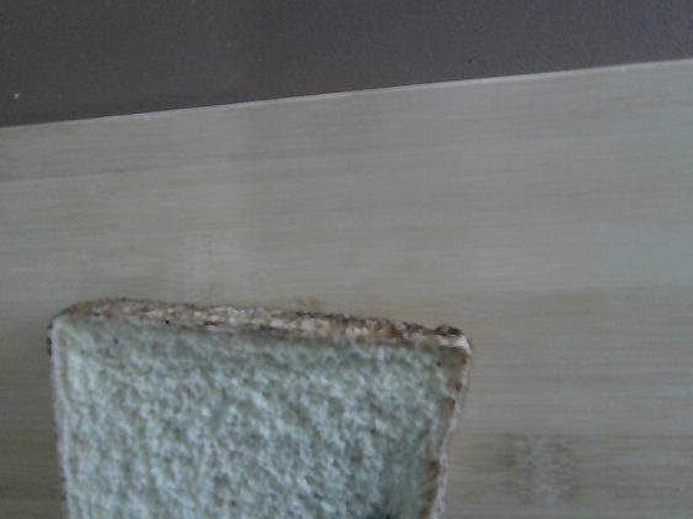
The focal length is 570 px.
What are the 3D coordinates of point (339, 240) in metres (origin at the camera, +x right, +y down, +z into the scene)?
(-0.002, -0.005, 0.153)

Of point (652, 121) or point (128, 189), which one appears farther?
point (128, 189)

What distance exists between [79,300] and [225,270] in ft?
0.151

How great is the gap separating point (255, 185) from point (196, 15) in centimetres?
5.7

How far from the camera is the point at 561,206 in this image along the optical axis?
143 millimetres

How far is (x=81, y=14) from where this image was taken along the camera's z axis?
6.90 inches

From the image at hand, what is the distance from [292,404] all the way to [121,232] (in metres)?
0.069

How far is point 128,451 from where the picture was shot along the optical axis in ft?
0.513

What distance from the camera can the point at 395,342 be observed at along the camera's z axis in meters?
0.140

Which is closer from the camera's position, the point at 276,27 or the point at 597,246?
the point at 597,246

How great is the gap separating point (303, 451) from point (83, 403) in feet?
0.203

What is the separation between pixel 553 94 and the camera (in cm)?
14.1

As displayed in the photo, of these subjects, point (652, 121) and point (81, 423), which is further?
point (81, 423)

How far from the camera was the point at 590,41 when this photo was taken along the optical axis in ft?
0.490

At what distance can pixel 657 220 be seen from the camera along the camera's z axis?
0.139 m

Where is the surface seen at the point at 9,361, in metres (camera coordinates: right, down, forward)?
(-0.102, 0.031, 0.176)

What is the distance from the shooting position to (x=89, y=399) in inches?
6.16

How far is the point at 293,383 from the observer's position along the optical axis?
5.74 inches

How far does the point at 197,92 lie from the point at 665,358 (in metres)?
0.148

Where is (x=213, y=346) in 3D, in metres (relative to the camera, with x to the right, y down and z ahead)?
(-0.034, 0.022, 0.148)

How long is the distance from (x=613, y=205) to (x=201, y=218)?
0.108 m
